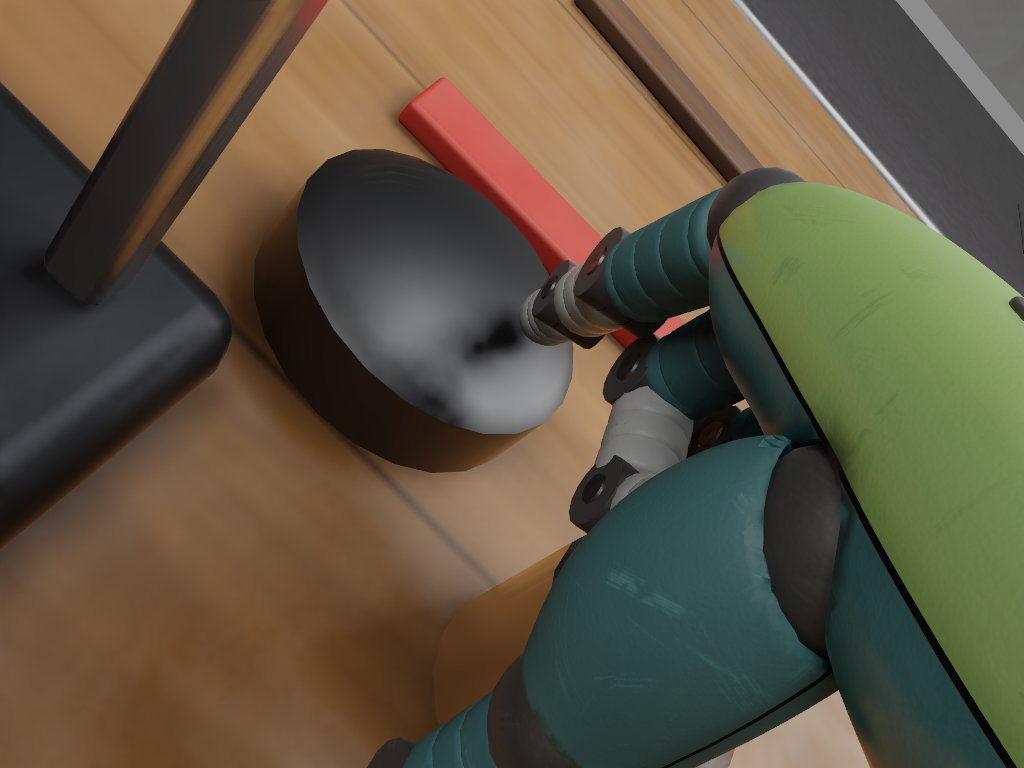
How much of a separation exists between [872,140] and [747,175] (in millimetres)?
4150

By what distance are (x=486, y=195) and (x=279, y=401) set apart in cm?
11.1

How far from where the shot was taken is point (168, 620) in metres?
0.167

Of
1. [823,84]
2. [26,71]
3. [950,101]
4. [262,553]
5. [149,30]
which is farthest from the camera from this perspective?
[950,101]

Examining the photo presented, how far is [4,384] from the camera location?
5.72 inches

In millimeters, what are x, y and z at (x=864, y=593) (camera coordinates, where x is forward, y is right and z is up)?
(85, 31, -18)

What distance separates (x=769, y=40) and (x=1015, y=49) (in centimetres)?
703.9

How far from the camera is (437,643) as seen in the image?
20.1 centimetres

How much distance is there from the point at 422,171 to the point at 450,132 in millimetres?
51

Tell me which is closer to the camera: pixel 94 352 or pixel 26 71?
pixel 94 352

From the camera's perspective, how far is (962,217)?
4241 mm

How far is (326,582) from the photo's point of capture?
191mm

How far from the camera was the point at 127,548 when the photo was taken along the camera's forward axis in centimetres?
16.8

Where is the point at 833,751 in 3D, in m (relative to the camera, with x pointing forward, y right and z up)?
(0.270, 0.090, -0.103)

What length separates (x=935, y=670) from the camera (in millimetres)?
77

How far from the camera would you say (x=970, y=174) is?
4.777 meters

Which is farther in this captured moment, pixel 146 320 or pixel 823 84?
pixel 823 84

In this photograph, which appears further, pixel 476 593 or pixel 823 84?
pixel 823 84

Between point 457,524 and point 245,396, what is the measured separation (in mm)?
56

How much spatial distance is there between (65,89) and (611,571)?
17.3 cm

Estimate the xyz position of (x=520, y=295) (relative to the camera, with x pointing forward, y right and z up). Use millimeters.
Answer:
(238, 2, 22)

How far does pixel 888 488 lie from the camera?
0.286 ft

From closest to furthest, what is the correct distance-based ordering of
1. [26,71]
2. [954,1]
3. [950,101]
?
[26,71] → [950,101] → [954,1]
